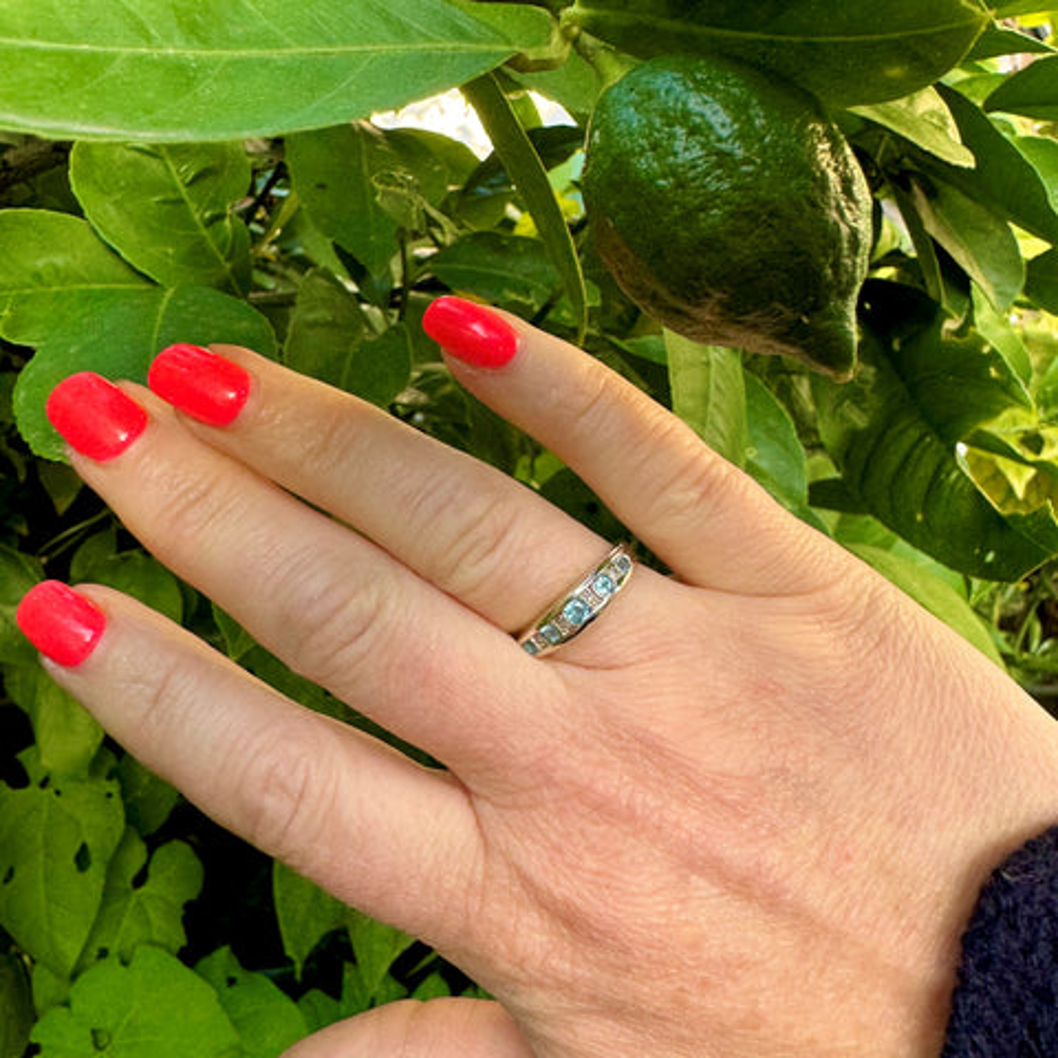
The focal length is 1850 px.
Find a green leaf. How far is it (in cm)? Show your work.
Position in the image: (926, 437)
Edges: (867, 289), (984, 578)
Span in the image = √((984 - 867)² + (578 - 289)²) = 312 px
Actual span ≈ 6.1 cm
Distance = focal length × actual span / span in the image = 1850 × 6.1 / 312 = 36.2 cm
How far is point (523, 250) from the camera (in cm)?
35.5
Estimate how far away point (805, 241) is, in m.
0.253
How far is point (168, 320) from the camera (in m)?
0.313
